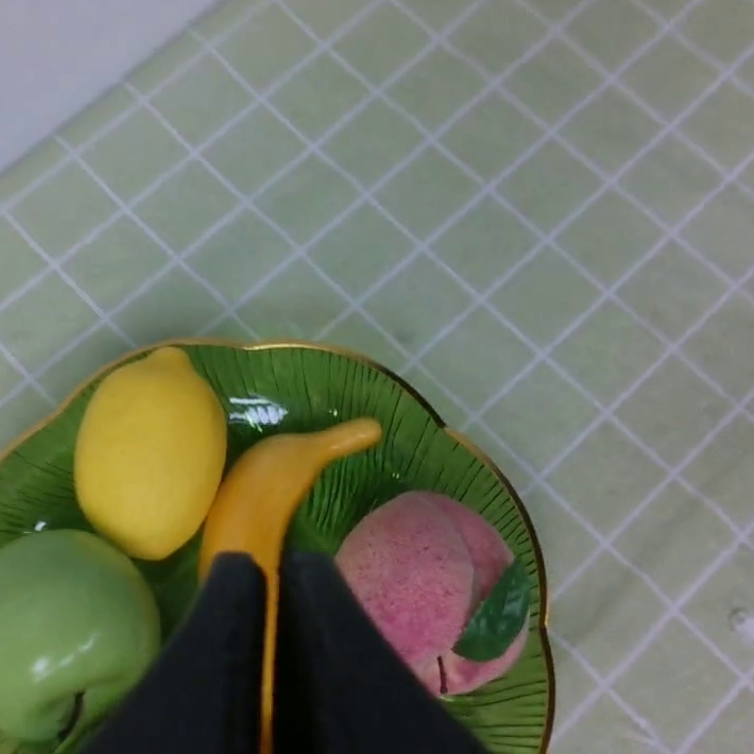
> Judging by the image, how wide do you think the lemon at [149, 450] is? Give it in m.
About 0.060 metres
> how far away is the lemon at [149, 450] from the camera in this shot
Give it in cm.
About 36.8 centimetres
